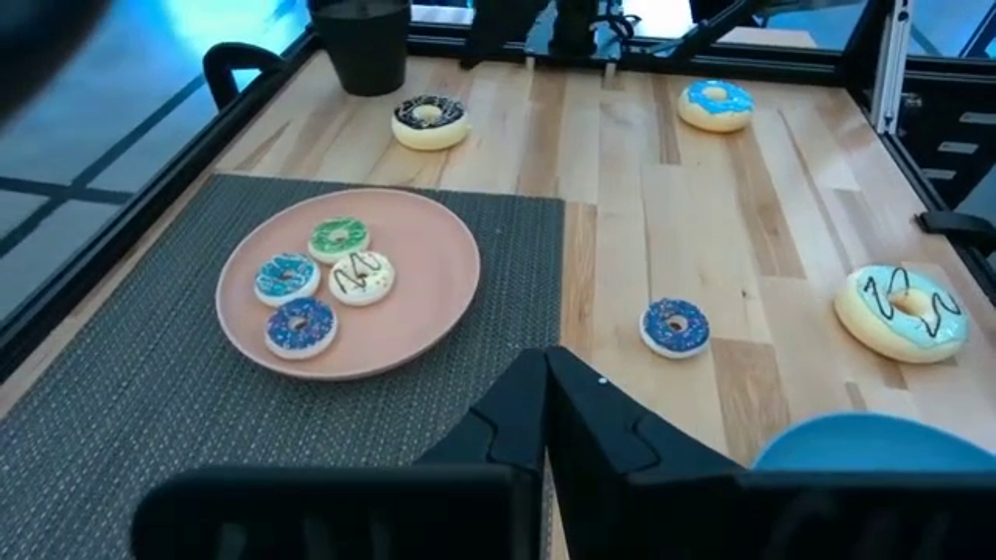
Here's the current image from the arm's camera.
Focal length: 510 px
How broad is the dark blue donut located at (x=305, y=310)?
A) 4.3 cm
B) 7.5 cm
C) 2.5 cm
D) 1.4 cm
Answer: A
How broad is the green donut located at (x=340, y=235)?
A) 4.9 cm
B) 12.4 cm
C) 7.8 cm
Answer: A
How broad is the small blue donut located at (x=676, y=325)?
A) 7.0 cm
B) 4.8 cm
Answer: B
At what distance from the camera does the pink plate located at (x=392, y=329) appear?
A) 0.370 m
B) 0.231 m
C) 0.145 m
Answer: A
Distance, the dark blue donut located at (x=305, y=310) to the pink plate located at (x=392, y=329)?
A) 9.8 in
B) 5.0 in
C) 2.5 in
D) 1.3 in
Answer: C
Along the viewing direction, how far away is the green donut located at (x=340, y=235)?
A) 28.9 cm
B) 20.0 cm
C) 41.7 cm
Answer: C
